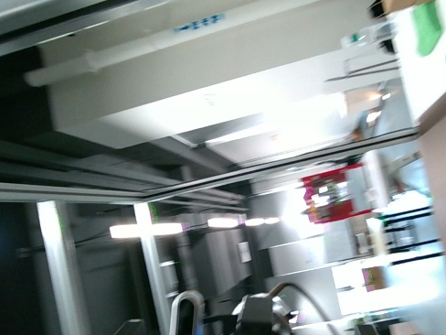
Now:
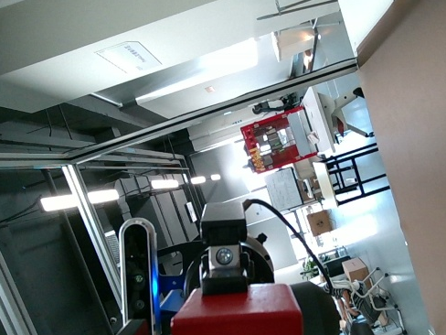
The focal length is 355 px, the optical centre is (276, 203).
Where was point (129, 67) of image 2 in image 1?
[205, 115]
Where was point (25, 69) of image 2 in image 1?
[120, 113]
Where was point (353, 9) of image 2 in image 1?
[416, 86]
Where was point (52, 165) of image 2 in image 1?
[129, 201]
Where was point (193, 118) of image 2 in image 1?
[255, 172]
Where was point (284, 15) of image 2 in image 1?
[352, 78]
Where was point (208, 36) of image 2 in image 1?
[279, 93]
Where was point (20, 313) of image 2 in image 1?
[83, 333]
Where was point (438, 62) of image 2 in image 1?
out of view
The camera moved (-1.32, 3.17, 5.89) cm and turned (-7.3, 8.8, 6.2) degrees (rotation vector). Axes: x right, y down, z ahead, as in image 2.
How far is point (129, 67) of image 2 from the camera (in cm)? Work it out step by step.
Match in image 1: (205, 115)
Lens distortion: small
With the camera's turn undone = (205, 115) rotated by (7.3, -8.8, -6.2) degrees = (129, 72)
Shift in y = 72 − 67 = 5 px, too small to triangulate
Depth by eye ≈ 293.2 cm
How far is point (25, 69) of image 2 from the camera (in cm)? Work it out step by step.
Match in image 1: (120, 113)
Lens distortion: small
With the camera's turn undone = (120, 113) rotated by (7.3, -8.8, -6.2) degrees = (28, 76)
Shift in y = 76 − 69 = 7 px, too small to triangulate
Depth by eye ≈ 248.3 cm
